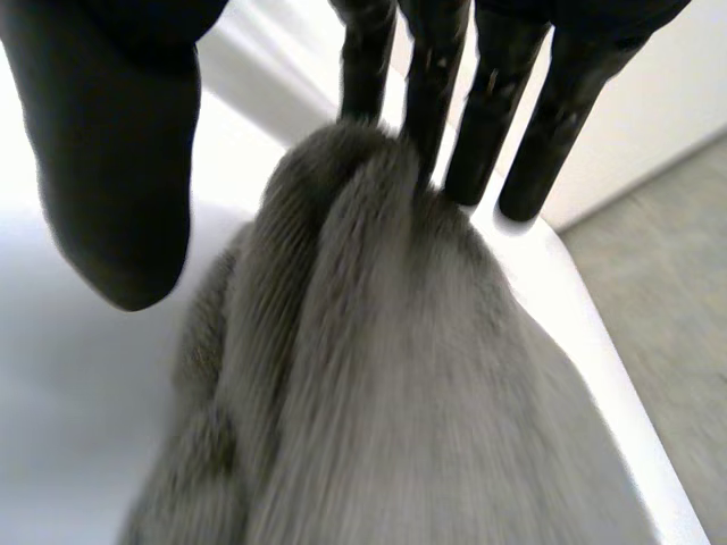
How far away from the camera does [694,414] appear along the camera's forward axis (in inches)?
22.12

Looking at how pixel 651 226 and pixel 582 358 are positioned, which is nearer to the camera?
pixel 582 358

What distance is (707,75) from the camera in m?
0.65

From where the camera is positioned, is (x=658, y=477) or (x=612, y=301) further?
(x=612, y=301)

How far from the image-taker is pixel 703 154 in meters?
0.72

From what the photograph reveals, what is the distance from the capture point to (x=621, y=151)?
2.387 feet

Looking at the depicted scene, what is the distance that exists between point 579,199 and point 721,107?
23.3 cm

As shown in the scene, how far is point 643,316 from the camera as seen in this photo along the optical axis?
0.67 m

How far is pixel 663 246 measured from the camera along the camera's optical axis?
695 millimetres

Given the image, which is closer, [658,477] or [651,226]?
[658,477]

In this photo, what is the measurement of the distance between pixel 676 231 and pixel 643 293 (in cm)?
11.4

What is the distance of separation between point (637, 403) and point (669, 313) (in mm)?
145

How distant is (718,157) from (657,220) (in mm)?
129

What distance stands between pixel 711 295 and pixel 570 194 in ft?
0.87

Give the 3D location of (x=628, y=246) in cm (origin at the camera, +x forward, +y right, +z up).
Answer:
(74.1, 44.9, 3.6)

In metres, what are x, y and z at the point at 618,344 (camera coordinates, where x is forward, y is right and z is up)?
(0.672, 0.392, -0.115)

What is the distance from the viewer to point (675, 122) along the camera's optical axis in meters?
0.69

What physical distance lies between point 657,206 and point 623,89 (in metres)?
0.21

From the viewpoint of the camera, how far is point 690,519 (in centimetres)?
48.4

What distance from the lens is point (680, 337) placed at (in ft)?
2.02

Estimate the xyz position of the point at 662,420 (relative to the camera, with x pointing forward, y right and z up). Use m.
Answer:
(0.583, 0.399, -0.200)
